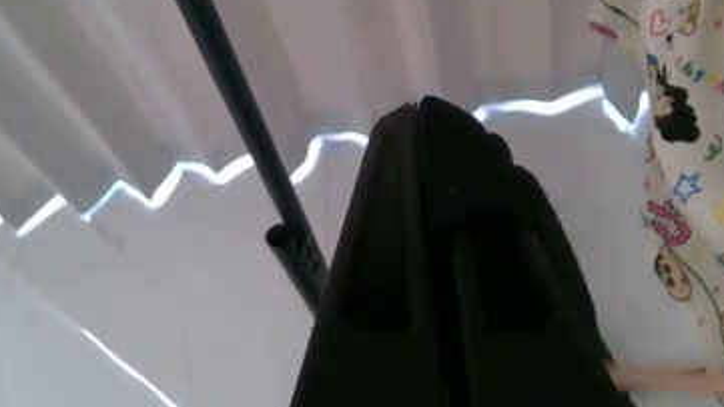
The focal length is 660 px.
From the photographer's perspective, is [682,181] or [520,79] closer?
[682,181]

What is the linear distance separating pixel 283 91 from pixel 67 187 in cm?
61.8

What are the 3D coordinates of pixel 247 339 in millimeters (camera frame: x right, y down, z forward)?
(-239, 283, 1404)

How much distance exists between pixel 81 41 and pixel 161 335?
64.3cm

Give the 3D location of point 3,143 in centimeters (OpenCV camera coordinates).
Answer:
(-81.6, -13.8, 147.7)

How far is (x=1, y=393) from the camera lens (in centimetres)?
144.7

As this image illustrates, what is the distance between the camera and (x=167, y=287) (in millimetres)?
1505

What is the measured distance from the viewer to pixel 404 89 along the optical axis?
4.923 ft

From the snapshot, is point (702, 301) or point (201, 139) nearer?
point (702, 301)

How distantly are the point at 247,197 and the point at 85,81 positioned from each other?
0.452m

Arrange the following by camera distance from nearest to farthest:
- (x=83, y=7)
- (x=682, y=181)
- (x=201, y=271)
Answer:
(x=682, y=181) → (x=83, y=7) → (x=201, y=271)

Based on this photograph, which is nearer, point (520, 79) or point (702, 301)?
point (702, 301)

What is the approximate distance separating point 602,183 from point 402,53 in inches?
20.72

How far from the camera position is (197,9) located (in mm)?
384

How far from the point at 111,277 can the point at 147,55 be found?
0.540 meters

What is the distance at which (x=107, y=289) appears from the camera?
1.531 meters

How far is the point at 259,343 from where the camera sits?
1.393 m

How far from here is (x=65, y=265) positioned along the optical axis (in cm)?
158.9

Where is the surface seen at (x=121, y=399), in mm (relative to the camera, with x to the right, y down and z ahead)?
(-496, 403, 1390)

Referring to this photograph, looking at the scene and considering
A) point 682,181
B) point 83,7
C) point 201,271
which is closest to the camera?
point 682,181

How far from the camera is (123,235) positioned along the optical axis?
1604 mm

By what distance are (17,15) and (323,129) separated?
0.713 m

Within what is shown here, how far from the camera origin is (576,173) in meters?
1.464
